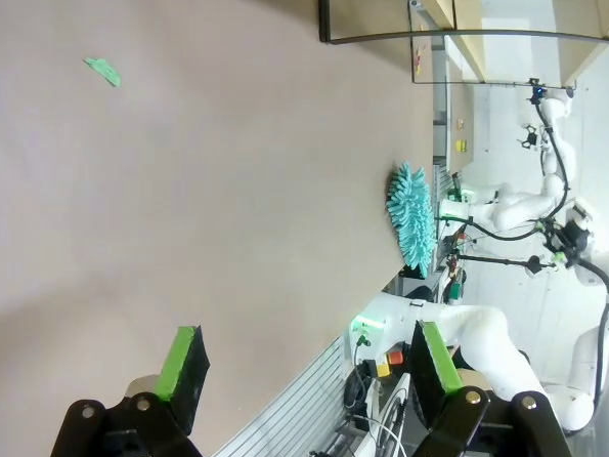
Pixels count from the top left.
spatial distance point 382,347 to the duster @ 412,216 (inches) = 16.8
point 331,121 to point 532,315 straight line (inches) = 110.7
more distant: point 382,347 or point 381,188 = point 382,347
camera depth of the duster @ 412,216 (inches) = 27.7
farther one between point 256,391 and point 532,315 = point 532,315
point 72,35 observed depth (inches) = 6.7
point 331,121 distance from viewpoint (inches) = 17.8
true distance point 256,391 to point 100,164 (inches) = 11.2
